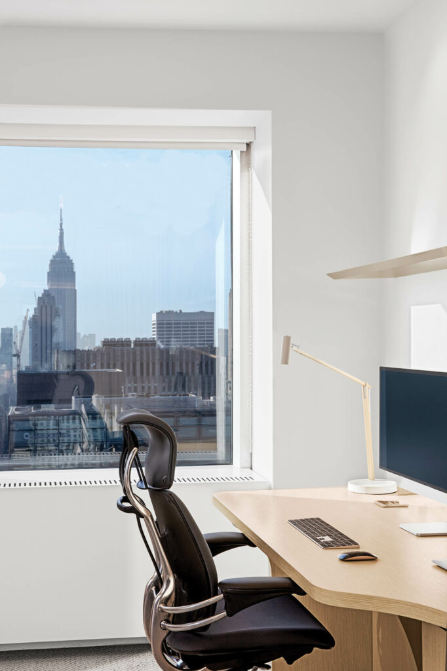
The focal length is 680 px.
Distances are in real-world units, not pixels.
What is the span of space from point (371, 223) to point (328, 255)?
258mm

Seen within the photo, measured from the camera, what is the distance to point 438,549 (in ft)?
6.56

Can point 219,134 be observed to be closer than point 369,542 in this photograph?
No

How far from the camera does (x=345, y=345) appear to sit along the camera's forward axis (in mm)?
3209

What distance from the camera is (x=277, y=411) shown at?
3.15m

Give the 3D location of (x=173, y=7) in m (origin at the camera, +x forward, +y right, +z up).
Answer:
(2.88, -0.21, 1.39)

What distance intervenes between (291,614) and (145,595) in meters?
0.45

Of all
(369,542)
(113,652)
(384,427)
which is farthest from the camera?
(113,652)

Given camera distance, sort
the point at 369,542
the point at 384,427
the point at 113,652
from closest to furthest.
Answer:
1. the point at 369,542
2. the point at 384,427
3. the point at 113,652

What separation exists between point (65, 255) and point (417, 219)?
1751mm

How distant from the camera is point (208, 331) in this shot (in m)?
3.61

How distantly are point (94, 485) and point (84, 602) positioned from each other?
521 millimetres

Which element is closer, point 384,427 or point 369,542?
point 369,542

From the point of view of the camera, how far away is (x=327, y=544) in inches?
79.6

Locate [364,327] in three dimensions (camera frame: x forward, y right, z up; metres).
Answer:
(3.22, 0.67, 0.04)

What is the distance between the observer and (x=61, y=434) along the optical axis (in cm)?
346

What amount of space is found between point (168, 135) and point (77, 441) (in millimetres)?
1614

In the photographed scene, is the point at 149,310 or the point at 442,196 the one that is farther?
the point at 149,310

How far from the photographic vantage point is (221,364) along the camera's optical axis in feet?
11.9

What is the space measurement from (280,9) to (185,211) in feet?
3.60

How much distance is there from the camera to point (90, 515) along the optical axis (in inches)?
121

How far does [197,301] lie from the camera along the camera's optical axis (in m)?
3.61

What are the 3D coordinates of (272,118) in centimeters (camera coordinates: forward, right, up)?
(316, 23, 101)
